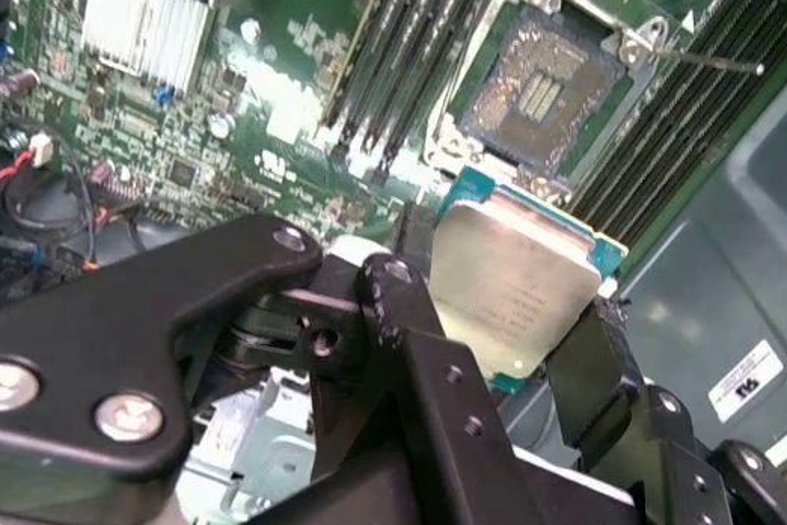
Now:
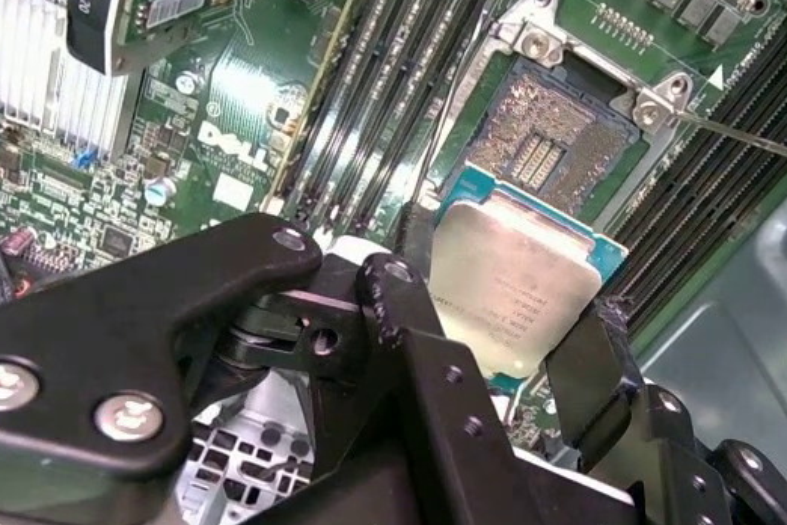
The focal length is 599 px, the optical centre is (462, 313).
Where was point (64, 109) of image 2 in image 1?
[147, 52]
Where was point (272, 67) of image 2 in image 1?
[320, 16]
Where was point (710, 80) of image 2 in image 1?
[683, 24]
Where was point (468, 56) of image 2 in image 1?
[482, 5]
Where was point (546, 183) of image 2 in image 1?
[548, 115]
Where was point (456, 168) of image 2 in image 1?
[471, 104]
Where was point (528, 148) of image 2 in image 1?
[533, 84]
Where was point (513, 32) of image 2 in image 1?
out of view
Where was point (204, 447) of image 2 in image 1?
hidden
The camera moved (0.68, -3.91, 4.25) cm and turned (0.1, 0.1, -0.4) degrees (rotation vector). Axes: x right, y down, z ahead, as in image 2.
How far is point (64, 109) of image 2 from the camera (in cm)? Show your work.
Match in image 1: (147, 52)
Lens distortion: small
Corrected for the turn = (147, 52) rotated by (-0.1, -0.1, 0.4) degrees = (148, 51)
Disparity in x = 148 − 64 = 84 px
Pixels from centre = 148 − 462 = -314 px
Depth = (focal length × move right − pixels from centre × move ahead) / disparity = (599 × 0.68 − (-314) × 4.25) / 84 = (407.32 − (-1334.5)) / 84 = 1741.82 / 84 = 20.7 cm
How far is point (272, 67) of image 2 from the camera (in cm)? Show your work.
Match in image 1: (320, 16)
Lens distortion: small
Corrected for the turn = (320, 16) rotated by (-0.1, -0.1, 0.4) degrees = (321, 16)
Disparity in y = 16 − 67 = -51 px
Pixels from centre = 16 − 313 = -297 px
Depth = (focal length × move down − pixels from centre × move ahead) / disparity = (599 × (-3.91) − (-297) × 4.25) / (-51) = (-2342.09 − (-1262.25)) / (-51) = -1079.84 / (-51) = 21.2 cm
